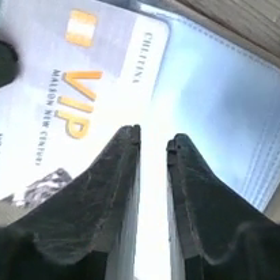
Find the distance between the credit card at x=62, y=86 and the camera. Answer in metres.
0.180
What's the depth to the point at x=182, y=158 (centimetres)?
11.9
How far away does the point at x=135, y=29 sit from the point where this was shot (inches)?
6.5
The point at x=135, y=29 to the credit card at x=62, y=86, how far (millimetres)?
34
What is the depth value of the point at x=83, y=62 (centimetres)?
17.4
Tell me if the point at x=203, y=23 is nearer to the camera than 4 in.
No
